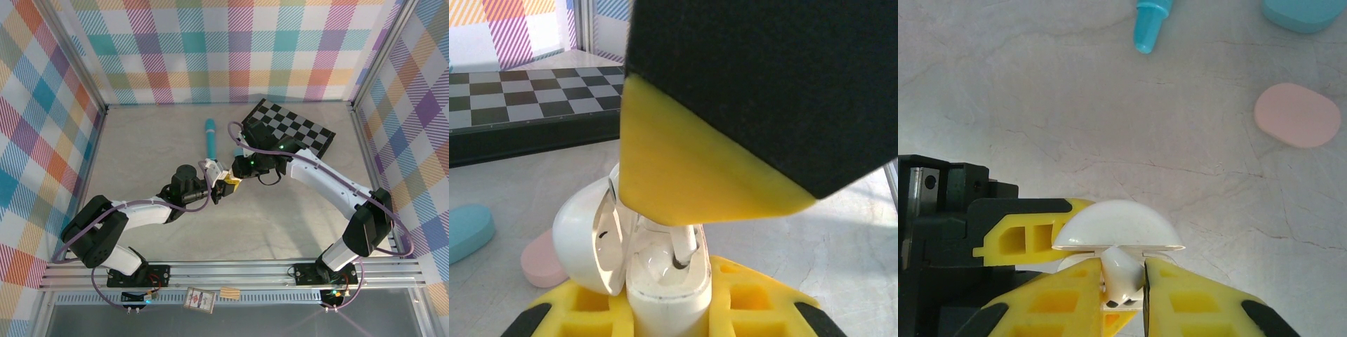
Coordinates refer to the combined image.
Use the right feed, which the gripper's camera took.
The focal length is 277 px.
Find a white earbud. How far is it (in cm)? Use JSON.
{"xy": [1123, 274], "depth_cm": 8.5}
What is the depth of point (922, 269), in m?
0.101
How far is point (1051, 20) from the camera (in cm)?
31.4
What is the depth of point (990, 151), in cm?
35.2
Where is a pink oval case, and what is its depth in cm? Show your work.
Position in the image: (1296, 114)
Opposite edges: (1284, 142), (1309, 90)
Size in the image = √((1309 − 1284)² + (142 − 90)²) = 58 px
Physical size ≈ 4.2 cm
Distance from the camera = focal length × physical size / size in the image = 277 × 4.2 / 58 = 20.1 cm
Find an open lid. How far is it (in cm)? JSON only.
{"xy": [1117, 226], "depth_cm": 9.4}
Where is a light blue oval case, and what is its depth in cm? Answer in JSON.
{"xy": [1301, 14], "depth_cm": 20.6}
